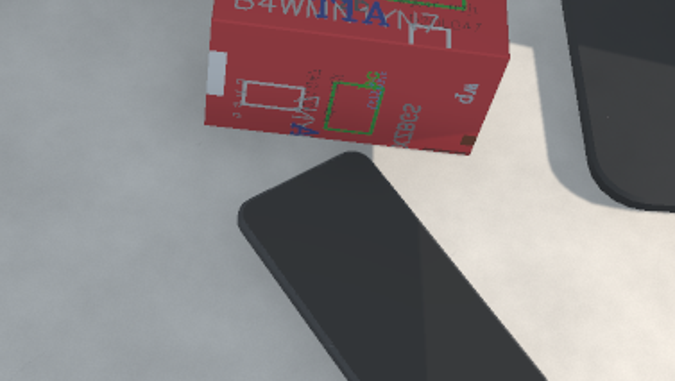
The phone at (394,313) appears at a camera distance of 48 cm.
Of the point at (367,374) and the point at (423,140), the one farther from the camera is the point at (423,140).
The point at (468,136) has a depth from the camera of 53 cm.
